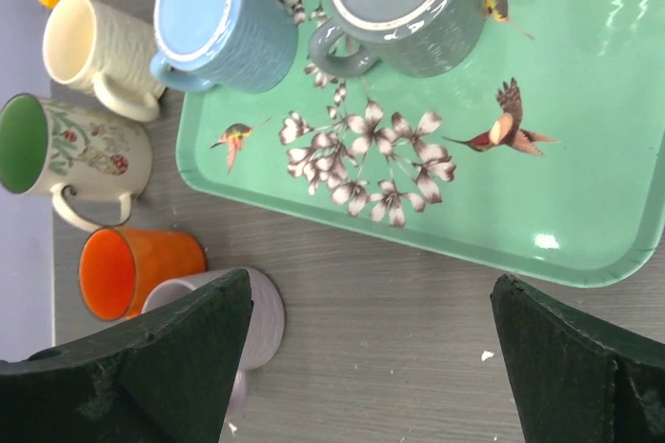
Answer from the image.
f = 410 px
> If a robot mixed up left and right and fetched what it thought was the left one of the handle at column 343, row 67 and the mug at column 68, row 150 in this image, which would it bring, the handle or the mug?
the handle
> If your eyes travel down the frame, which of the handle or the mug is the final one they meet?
the mug
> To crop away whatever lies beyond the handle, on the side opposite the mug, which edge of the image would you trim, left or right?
right
